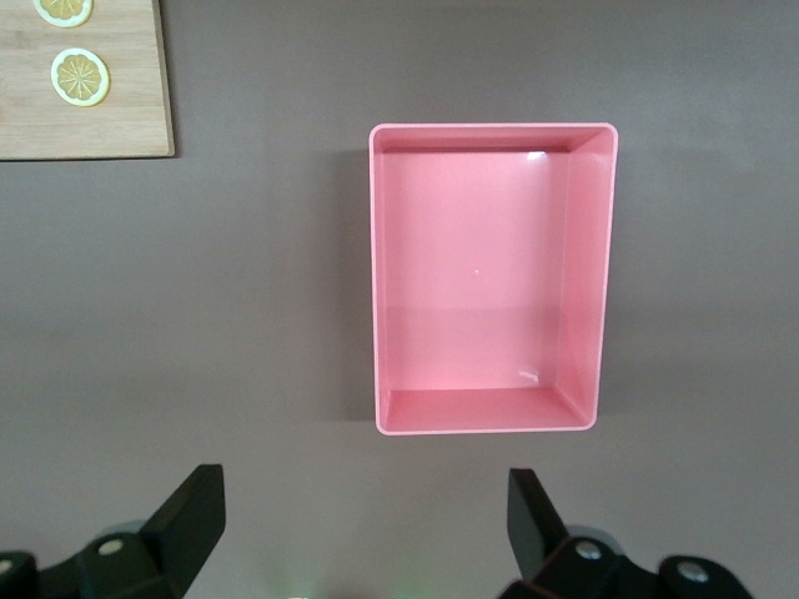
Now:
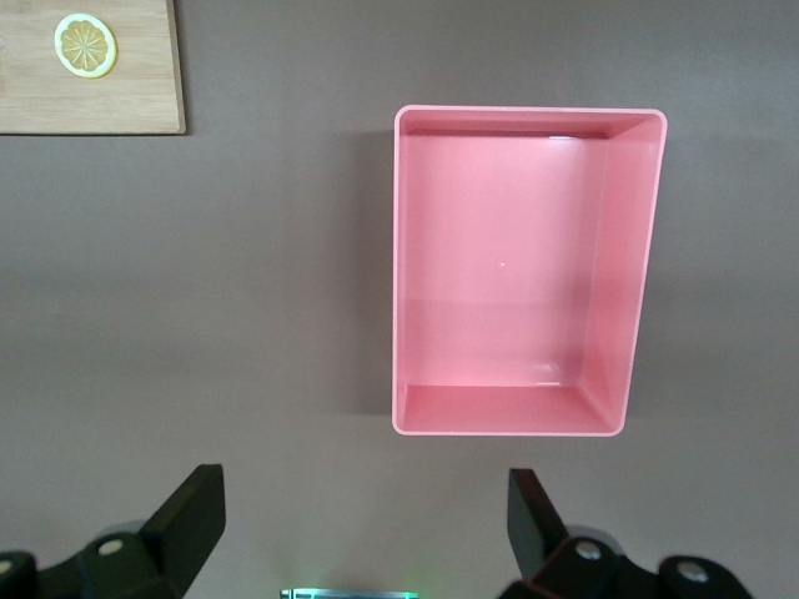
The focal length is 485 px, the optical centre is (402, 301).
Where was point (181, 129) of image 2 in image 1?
[170, 152]
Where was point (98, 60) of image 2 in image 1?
[91, 90]
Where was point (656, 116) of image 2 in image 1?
[607, 129]
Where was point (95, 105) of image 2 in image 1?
[89, 131]
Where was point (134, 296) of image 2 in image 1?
[125, 312]
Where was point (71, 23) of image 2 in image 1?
[67, 56]
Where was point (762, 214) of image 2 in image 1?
[714, 218]
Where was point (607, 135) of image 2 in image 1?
[568, 149]
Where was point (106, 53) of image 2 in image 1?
[100, 83]
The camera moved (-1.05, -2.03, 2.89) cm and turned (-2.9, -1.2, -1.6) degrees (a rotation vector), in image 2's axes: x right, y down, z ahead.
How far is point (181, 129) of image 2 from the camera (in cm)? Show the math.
Match in image 1: (170, 152)
Lens distortion: small
Without the rotation = (170, 152) rotated by (2.9, 1.2, 1.6) degrees = (183, 120)
Disparity in y = 120 − 129 = -9 px, too small to triangulate
Estimated depth ≈ 51.3 cm
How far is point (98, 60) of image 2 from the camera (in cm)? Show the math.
Match in image 1: (91, 90)
Lens distortion: small
Without the rotation = (91, 90) rotated by (2.9, 1.2, 1.6) degrees = (104, 54)
Disparity in x = 104 − 98 = 6 px, too small to triangulate
Estimated depth ≈ 49.2 cm
